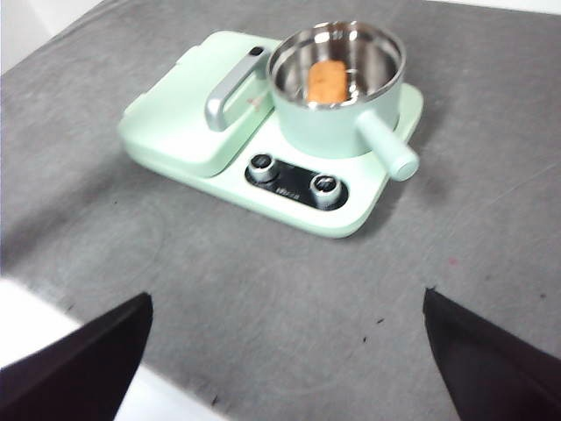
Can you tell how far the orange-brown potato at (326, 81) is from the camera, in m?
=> 0.439 metres
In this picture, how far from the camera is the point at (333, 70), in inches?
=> 17.5 inches
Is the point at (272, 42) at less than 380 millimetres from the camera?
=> No
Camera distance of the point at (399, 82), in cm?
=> 43.1 centimetres
